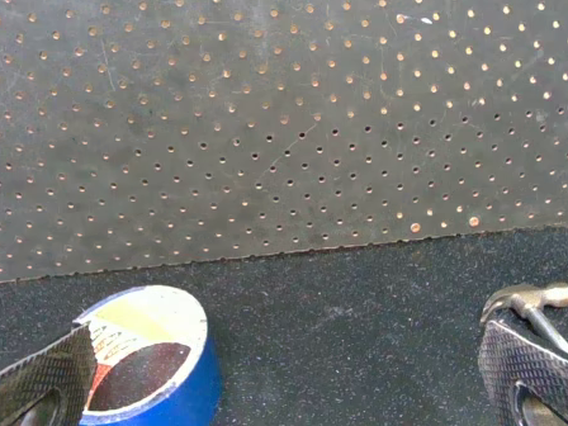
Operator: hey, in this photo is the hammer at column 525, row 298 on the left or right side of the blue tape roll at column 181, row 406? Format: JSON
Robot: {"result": "right"}
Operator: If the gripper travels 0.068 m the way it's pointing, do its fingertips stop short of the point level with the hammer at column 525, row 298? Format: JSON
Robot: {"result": true}
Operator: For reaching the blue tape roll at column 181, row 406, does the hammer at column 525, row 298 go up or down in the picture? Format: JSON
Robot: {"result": "down"}
